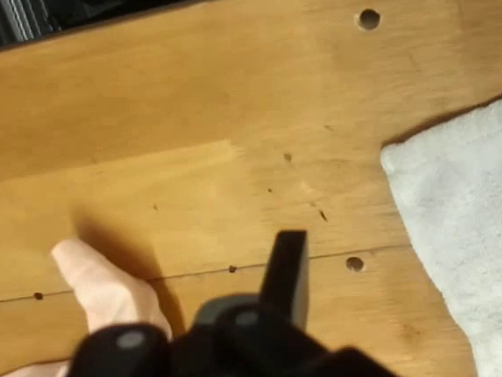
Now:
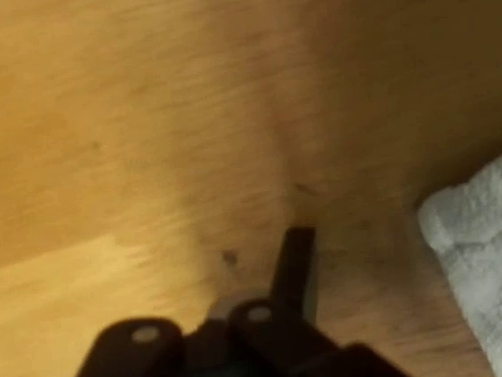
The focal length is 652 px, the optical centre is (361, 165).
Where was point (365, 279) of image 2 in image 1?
[355, 175]
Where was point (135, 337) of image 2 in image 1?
on the gripper
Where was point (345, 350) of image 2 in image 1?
on the gripper
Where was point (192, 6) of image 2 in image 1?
[281, 35]
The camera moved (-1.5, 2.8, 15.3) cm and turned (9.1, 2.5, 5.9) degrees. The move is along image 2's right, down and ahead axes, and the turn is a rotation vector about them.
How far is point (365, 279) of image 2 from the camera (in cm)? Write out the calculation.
Match in image 1: (355, 175)
Lens distortion: small
With the camera's turn undone = (355, 175) rotated by (-9.1, -2.5, -5.9) degrees = (333, 282)
Shift in x = 333 − 365 = -32 px
Pixels from centre = 333 − 361 = -28 px
Depth = (focal length × move right − pixels from centre × move ahead) ÷ shift = (652 × (-1.5) − (-28) × 15.3) ÷ (-32) = (-978 − (-428.4)) ÷ (-32) = -549.6 ÷ (-32) = 17.2 cm
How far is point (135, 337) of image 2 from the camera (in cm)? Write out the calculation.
Match in image 1: it moves with the camera, so can't triangulate
Depth by eye ≈ 10.6 cm
